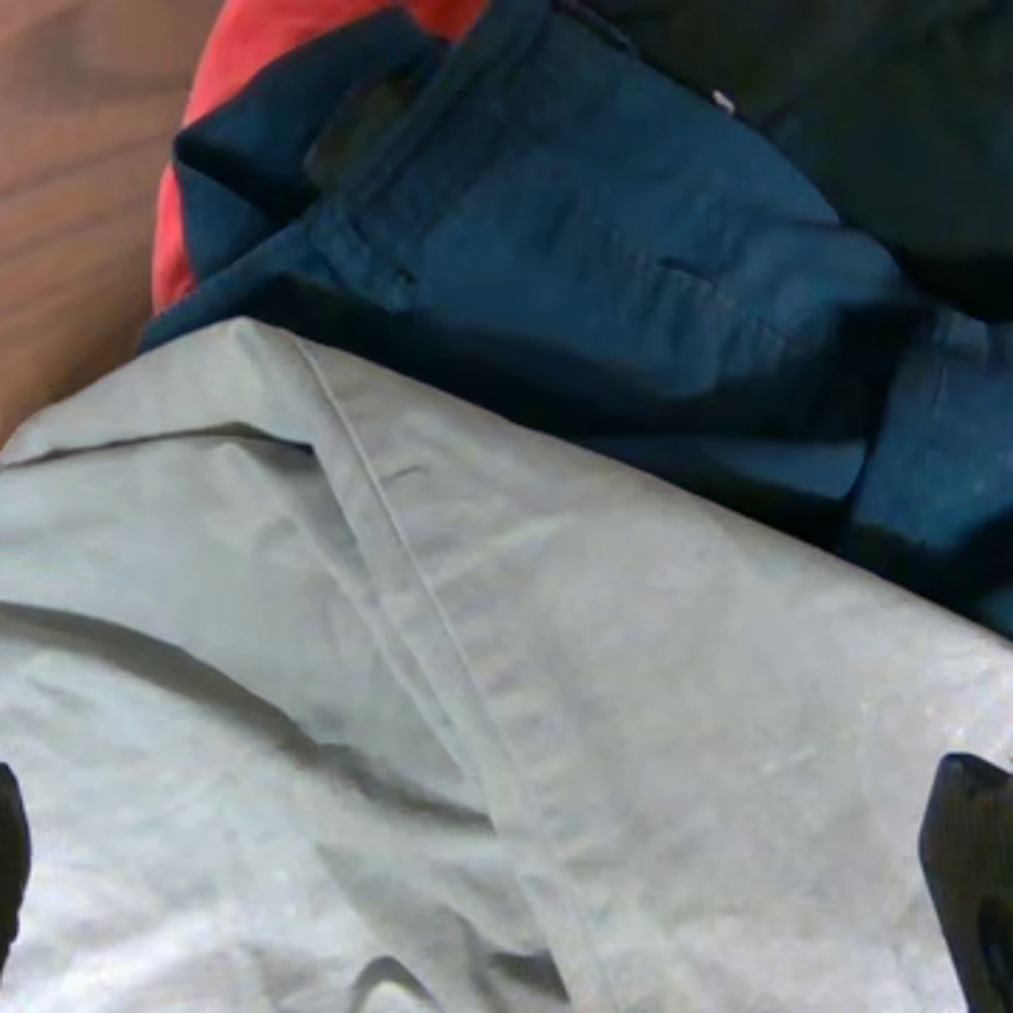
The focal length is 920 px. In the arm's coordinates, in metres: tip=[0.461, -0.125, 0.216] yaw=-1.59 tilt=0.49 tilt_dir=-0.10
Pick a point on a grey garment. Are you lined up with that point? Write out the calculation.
Grey garment: pixel (471, 735)
Going straight down, the gripper lands at: (446, 680)
Offset right in the image ≈ 0.006 m
Offset up in the image ≈ -0.013 m
Image right, in the arm's axes = (cos(yaw), sin(yaw)) = (cos(-1.59), sin(-1.59)) = (-0.019, -1.000)
Image up, in the arm's axes = (-sin(yaw), cos(yaw)) = (1.000, -0.019)
Move = offset right * image right + offset up * image up = 0.006 * (-0.019, -1.000) + (-0.013) * (1.000, -0.019) = (-0.013, -0.006) m
Target = tip + move = (0.461, -0.125) + (-0.013, -0.006) = (0.448, -0.131) m
Distance to move = sqrt((-0.013)^2 + (-0.006)^2) = 0.014 m
Lined up (within 0.02 m)? 0.014 < 0.02, so yes
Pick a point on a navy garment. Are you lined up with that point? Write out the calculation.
Navy garment: pixel (561, 243)
Going straight down, the gripper lands at: (446, 680)
Offset right in the image ≈ 0.035 m
Offset up in the image ≈ 0.125 m
Image right, in the arm's axes = (cos(yaw), sin(yaw)) = (cos(-1.59), sin(-1.59)) = (-0.019, -1.000)
Image up, in the arm's axes = (-sin(yaw), cos(yaw)) = (1.000, -0.019)
Move = offset right * image right + offset up * image up = 0.035 * (-0.019, -1.000) + 0.125 * (1.000, -0.019) = (0.124, -0.037) m
Target = tip + move = (0.461, -0.125) + (0.124, -0.037) = (0.585, -0.162) m
Distance to move = sqrt(0.124^2 + (-0.037)^2) = 0.129 m
Lined up (within 0.02 m)? 0.129 >= 0.02, so no
